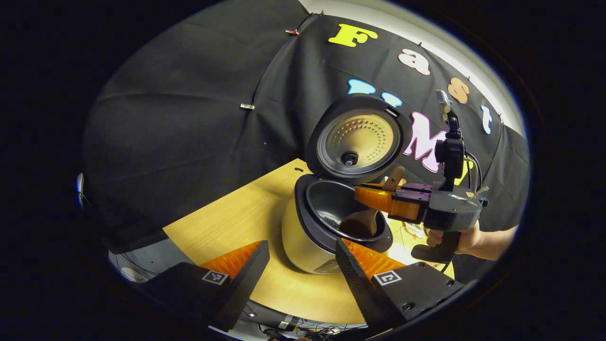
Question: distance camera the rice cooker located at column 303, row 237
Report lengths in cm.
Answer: Approximately 22.3 cm.

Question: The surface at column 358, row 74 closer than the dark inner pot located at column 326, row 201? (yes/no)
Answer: No.

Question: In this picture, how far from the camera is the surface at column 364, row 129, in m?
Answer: Approximately 0.301 m.

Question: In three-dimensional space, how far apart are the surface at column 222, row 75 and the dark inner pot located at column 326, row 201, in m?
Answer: Approximately 0.750 m.

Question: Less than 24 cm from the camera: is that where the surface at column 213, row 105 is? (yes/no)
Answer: No.

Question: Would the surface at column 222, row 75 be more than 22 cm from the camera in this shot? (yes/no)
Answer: Yes.

